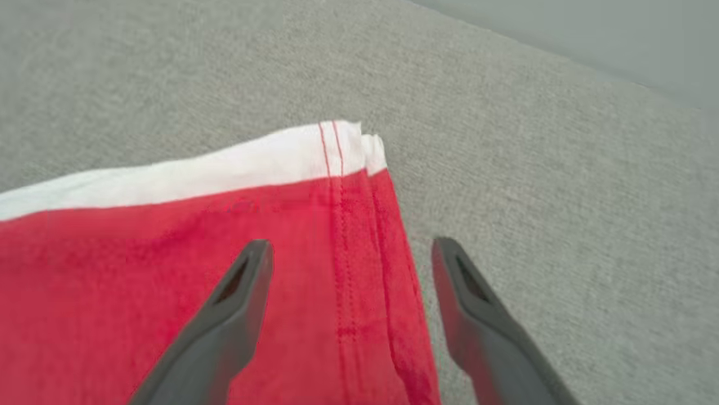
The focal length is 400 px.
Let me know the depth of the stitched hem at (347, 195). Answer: approximately 17.8 cm
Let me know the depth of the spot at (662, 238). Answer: approximately 19.4 cm
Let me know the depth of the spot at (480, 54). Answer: approximately 22.6 cm
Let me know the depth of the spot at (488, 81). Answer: approximately 21.8 cm
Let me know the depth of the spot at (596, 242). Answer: approximately 18.7 cm
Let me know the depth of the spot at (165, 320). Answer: approximately 15.0 cm
